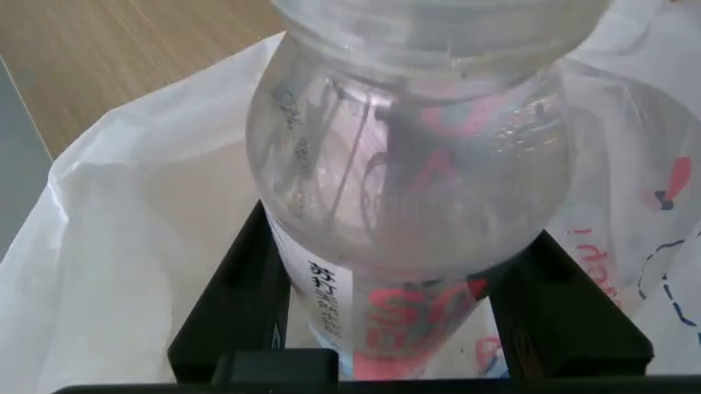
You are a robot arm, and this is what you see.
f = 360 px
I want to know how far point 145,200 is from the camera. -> The distance between the lens and point 145,200 is 169mm.
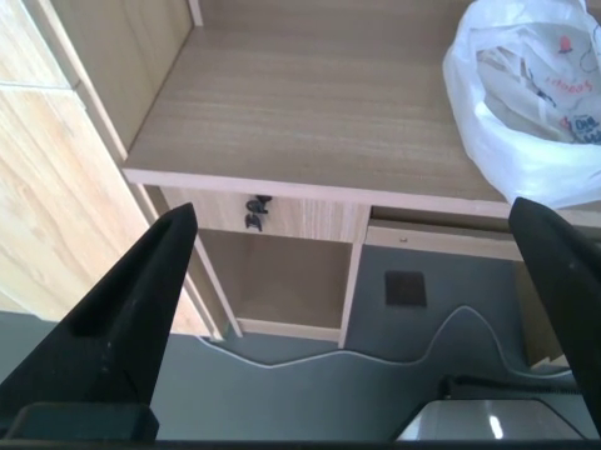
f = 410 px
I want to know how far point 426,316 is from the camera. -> The distance between the lens and point 426,316 is 1115mm.
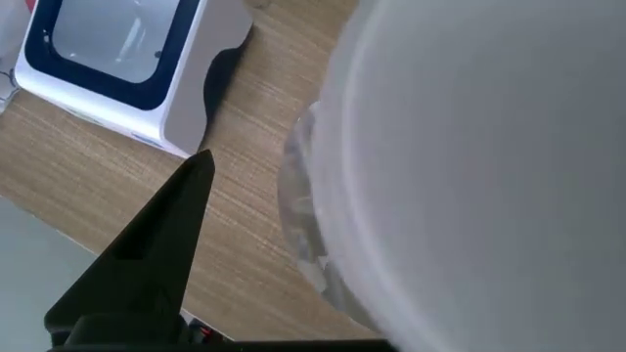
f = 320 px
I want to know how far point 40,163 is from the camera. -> The distance between the lens and point 40,163 is 227mm.
